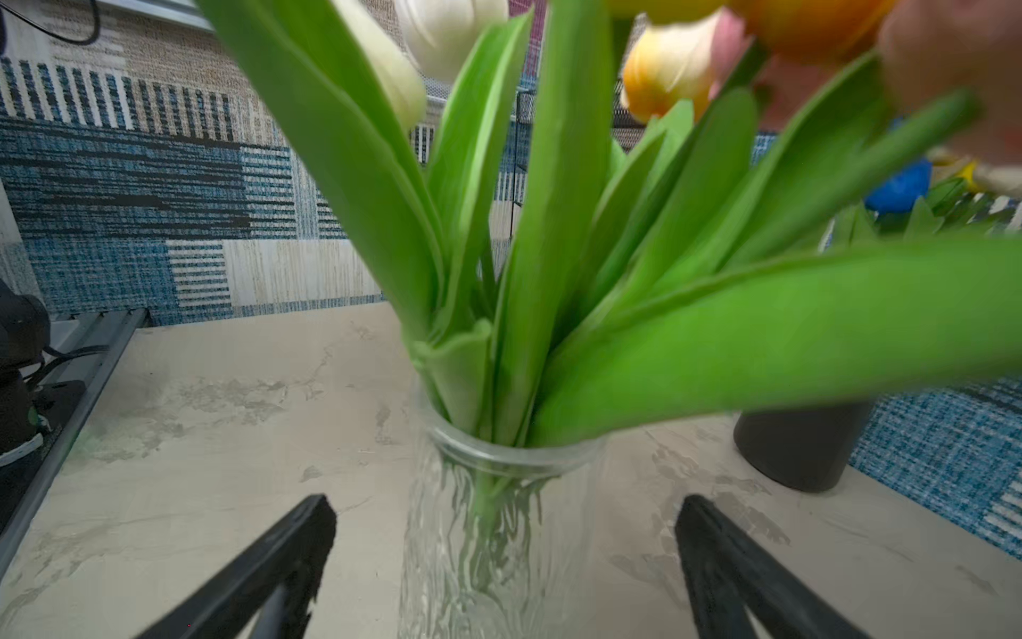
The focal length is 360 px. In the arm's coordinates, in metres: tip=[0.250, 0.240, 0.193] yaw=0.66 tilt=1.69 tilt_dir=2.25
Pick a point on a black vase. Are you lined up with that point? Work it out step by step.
Black vase: at (796, 444)
Going straight down, the gripper lands at: (501, 520)
Error right in the image ≈ 0.314 m
Error up in the image ≈ 0.225 m
Image right, in the arm's axes = (cos(yaw), sin(yaw)) = (cos(0.66), sin(0.66)) = (0.790, 0.613)
Image up, in the arm's axes = (-sin(yaw), cos(yaw)) = (-0.613, 0.790)
Move = error right × image right + error up × image up = 0.314 × (0.790, 0.613) + 0.225 × (-0.613, 0.790) = (0.110, 0.370) m
New position = tip + move = (0.250, 0.240) + (0.110, 0.370) = (0.360, 0.610) m
Length of the move = √(0.110² + 0.370²) = 0.386 m
Lined up (within 0.02 m)? 0.386 ≥ 0.02, so no
